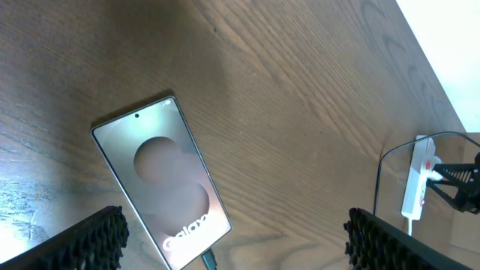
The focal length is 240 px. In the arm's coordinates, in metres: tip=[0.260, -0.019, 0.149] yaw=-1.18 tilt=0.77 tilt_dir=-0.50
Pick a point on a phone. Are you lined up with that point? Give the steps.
Phone: pixel (145, 142)
Going straight down, the gripper lands at: (136, 172)
Gap right in the picture ≈ 0.007 m
Gap up in the picture ≈ 0.026 m
Picture right, in the arm's axes = (cos(yaw), sin(yaw)) = (cos(-1.18), sin(-1.18)) = (0.381, -0.925)
Picture up, in the arm's axes = (-sin(yaw), cos(yaw)) = (0.925, 0.381)
Move = gap right × picture right + gap up × picture up = 0.007 × (0.381, -0.925) + 0.026 × (0.925, 0.381) = (0.027, 0.003) m
New position = tip + move = (0.260, -0.019) + (0.027, 0.003) = (0.287, -0.016) m
Distance to move = √(0.027² + 0.003²) = 0.027 m
Lined up (within 0.02 m)? 0.027 ≥ 0.02, so no
